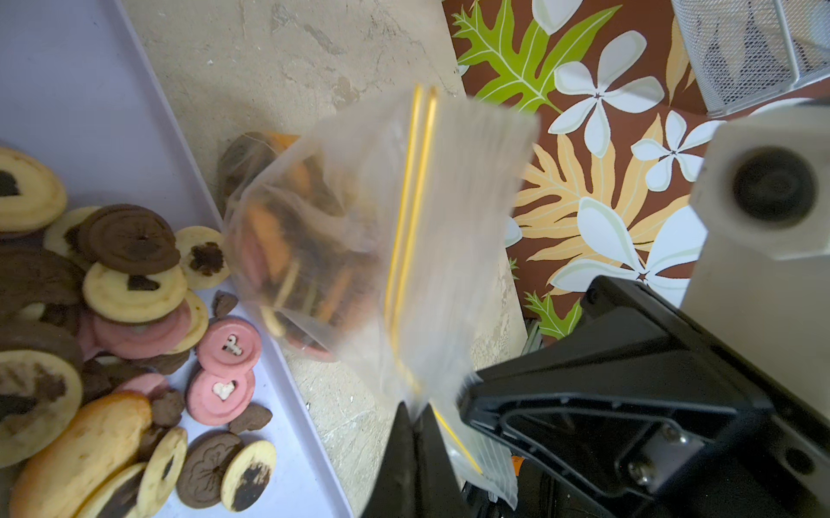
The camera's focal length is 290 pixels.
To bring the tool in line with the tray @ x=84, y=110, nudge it left.
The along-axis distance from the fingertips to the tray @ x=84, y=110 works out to 8.2 cm.
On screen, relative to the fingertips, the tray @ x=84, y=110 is higher.
